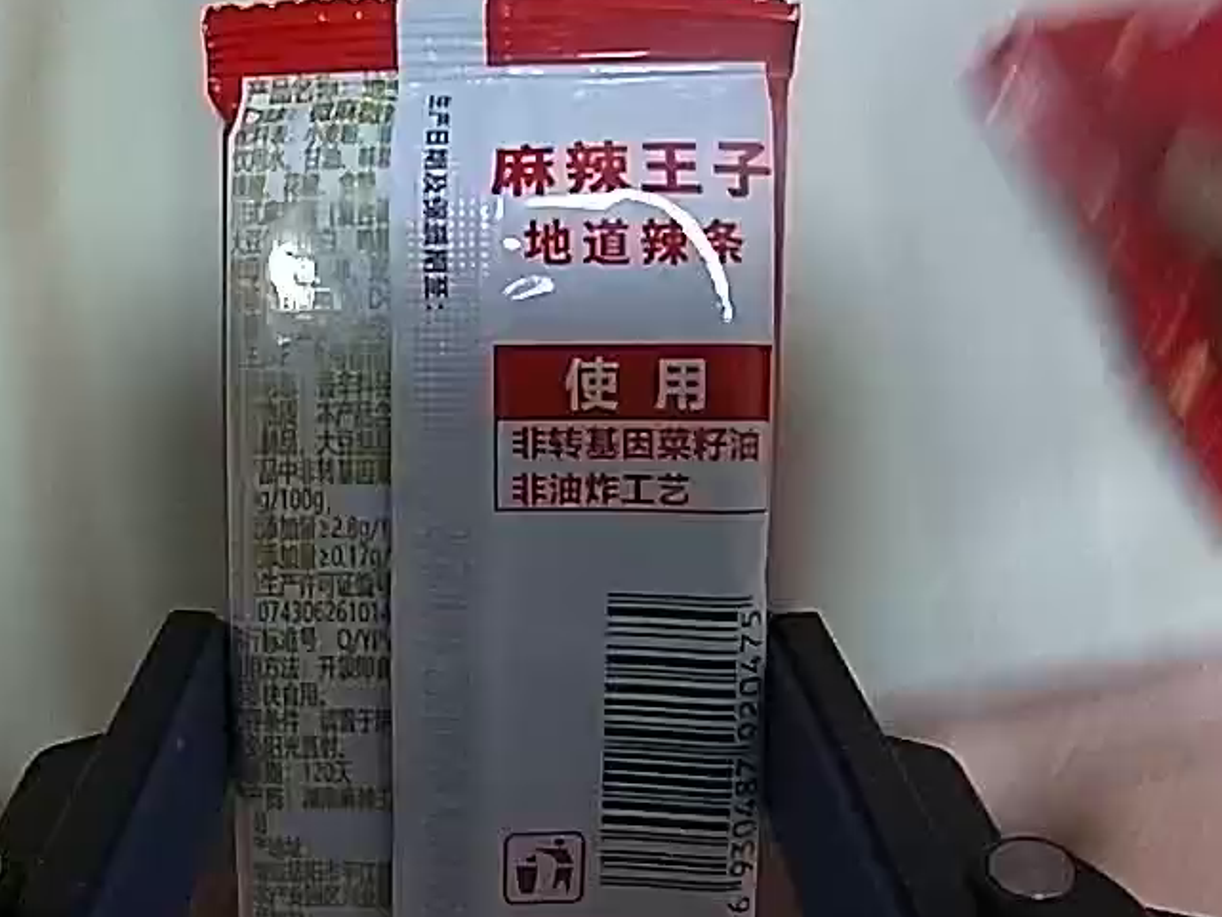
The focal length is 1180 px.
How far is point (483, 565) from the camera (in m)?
0.099
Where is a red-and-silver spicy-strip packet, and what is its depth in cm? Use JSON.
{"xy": [502, 218], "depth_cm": 10.0}
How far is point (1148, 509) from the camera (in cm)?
11.2
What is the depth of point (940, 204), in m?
0.119
